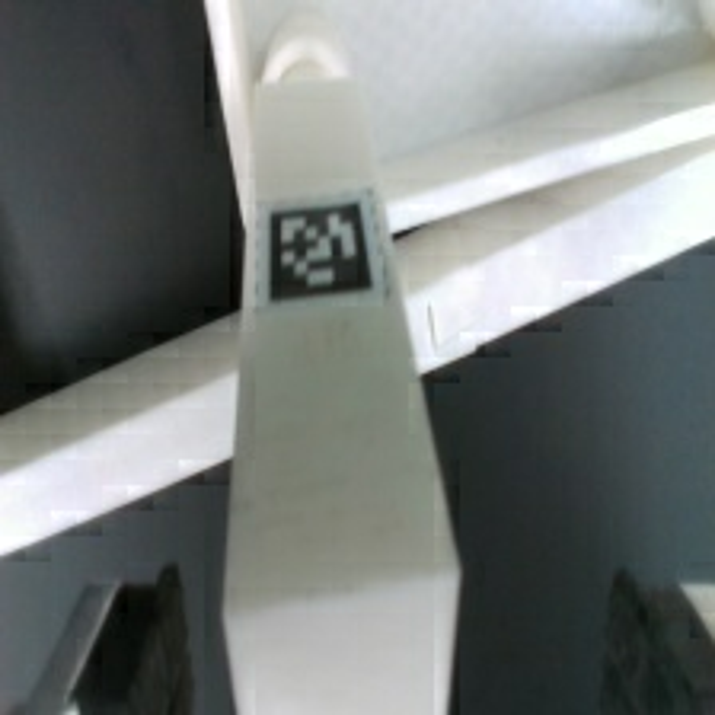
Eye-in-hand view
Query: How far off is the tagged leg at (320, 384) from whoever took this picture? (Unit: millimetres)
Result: 84 millimetres
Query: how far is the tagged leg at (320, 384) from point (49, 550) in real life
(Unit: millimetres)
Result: 221 millimetres
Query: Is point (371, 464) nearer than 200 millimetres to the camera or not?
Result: Yes
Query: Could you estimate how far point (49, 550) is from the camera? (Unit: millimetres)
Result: 244 millimetres
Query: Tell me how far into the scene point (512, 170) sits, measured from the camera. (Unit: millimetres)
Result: 178 millimetres
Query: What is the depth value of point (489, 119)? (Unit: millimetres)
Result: 200 millimetres
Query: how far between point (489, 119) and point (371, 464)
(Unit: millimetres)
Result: 147 millimetres
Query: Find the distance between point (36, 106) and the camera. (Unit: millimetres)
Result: 187 millimetres
